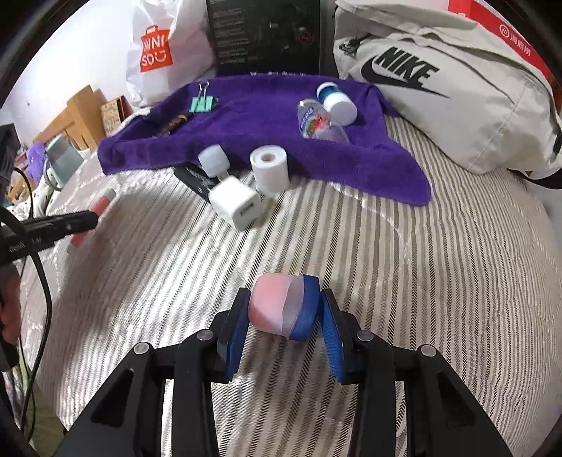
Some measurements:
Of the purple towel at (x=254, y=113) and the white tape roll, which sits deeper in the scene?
The purple towel is farther.

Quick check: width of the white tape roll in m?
Something like 0.026m.

